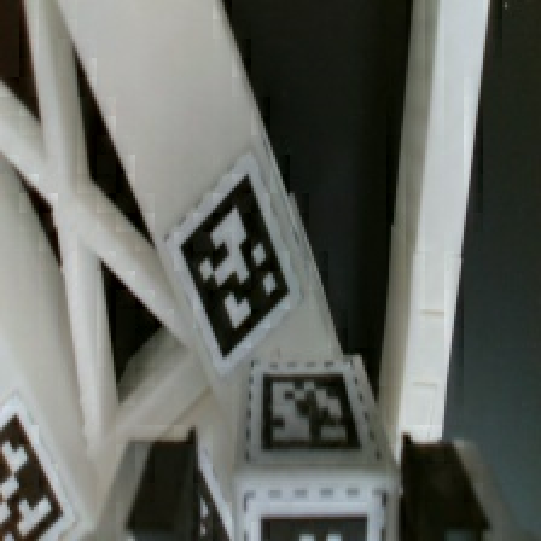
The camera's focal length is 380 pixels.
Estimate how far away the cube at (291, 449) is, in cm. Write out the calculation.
True span ≈ 2.8 cm
Edges: (237, 449), (387, 449)
Apparent span = 387 - 237 = 150 px
Distance from the camera = focal length · true span / apparent span = 380 · 2.8 / 150 = 7.1 cm
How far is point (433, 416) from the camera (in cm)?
18.2
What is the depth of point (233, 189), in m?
0.09
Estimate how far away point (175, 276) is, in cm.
9.7
